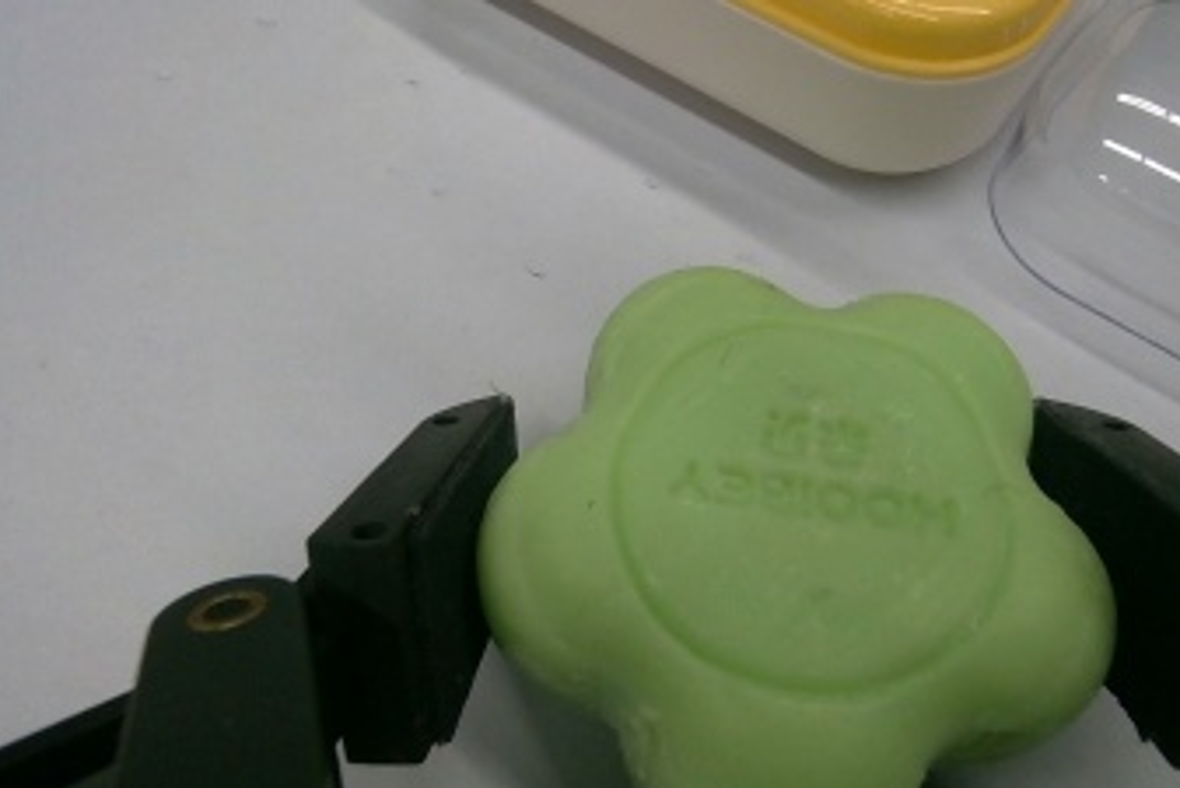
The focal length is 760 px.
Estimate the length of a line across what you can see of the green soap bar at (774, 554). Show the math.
True size: about 5.0 cm
Edges: (558, 691), (1026, 396)
Size in pixels = sqrt((1026 - 558)^2 + (691 - 396)^2) = 553 px
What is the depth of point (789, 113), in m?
0.13
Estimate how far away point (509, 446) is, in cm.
8.8
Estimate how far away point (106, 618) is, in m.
0.10
